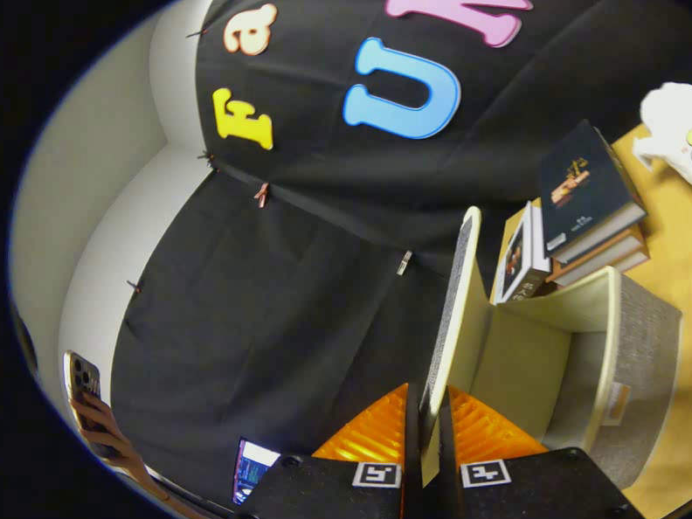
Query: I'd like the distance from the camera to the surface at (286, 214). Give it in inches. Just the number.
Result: 50.7
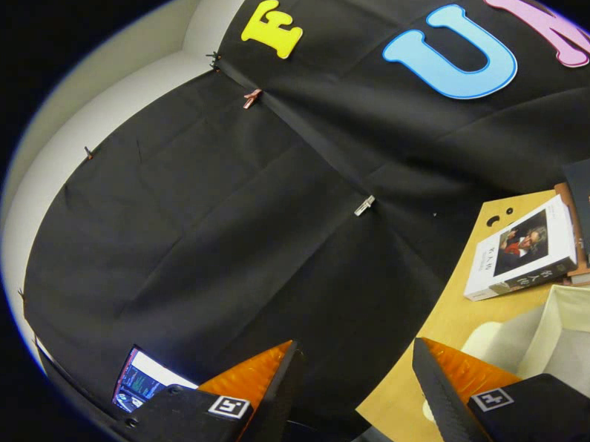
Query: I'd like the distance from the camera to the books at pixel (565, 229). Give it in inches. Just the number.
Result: 7.9
